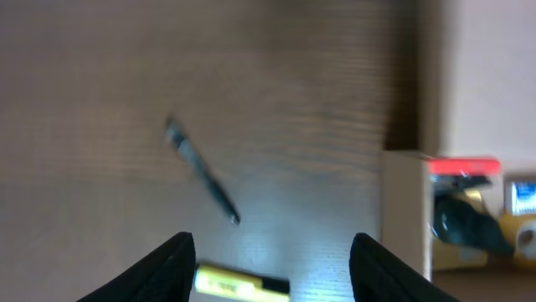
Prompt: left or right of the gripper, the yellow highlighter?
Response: Left.

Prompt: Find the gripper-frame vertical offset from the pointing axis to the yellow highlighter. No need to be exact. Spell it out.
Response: Down twenty centimetres.

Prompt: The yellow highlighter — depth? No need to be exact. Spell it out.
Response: Thirty-one centimetres.

